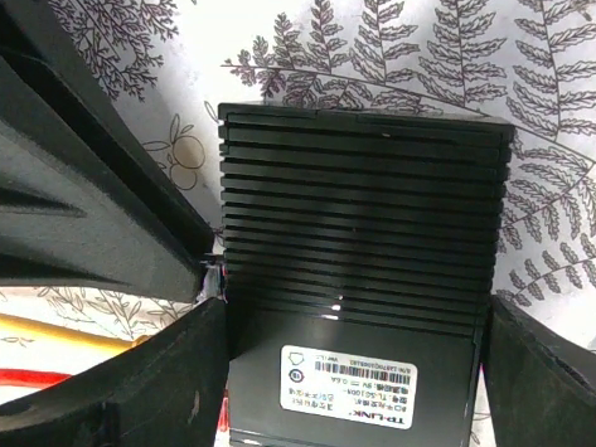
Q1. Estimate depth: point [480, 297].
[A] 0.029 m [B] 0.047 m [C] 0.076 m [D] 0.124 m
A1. D

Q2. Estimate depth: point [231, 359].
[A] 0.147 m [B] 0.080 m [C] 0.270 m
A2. A

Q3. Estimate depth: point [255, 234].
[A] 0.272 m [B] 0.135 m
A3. B

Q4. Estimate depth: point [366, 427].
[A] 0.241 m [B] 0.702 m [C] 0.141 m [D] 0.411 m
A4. C

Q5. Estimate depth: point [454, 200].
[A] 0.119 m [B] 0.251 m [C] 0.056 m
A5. A

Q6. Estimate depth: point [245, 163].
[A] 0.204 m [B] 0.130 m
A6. B

